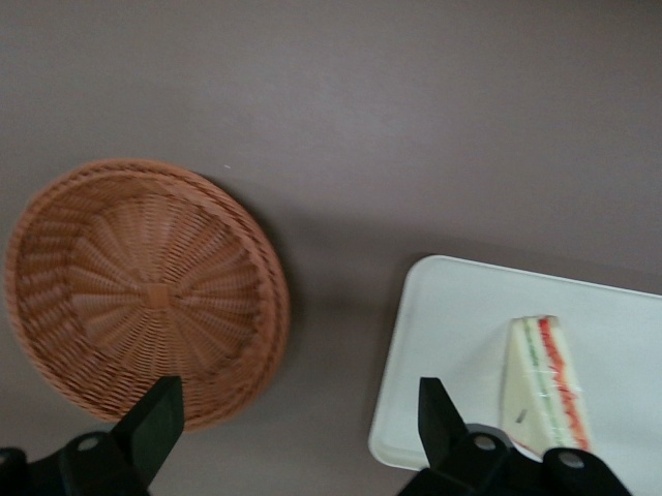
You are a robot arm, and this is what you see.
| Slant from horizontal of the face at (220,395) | 53° |
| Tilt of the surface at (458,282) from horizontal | 0° |
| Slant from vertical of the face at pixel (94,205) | 34° |
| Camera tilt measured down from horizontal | 78° |
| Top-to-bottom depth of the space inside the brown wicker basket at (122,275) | 0.046 m |
